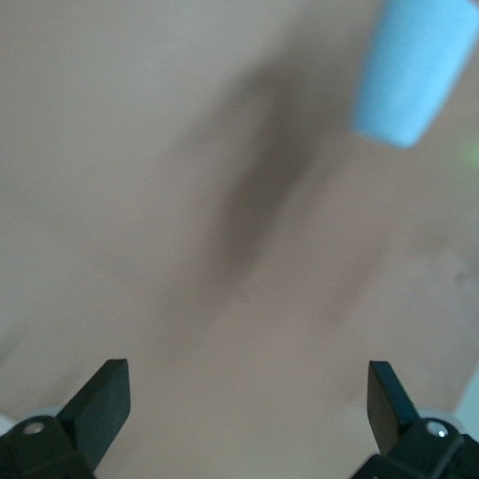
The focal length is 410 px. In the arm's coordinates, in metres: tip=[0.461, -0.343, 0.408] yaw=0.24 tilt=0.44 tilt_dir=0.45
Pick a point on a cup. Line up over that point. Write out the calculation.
Cup: pixel (417, 65)
Where the gripper would land: (135, 282)
Error right in the picture ≈ 0.215 m
Error up in the picture ≈ 0.210 m
Picture right, in the arm's axes = (cos(yaw), sin(yaw)) = (cos(0.24), sin(0.24)) = (0.971, 0.238)
Picture up, in the arm's axes = (-sin(yaw), cos(yaw)) = (-0.238, 0.971)
Move = error right × picture right + error up × picture up = 0.215 × (0.971, 0.238) + 0.210 × (-0.238, 0.971) = (0.159, 0.255) m
Target = tip + move = (0.461, -0.343) + (0.159, 0.255) = (0.620, -0.088) m
Length of the move = √(0.159² + 0.255²) = 0.301 m
Already lined up (within 0.02 m)? 0.301 ≥ 0.02, so no
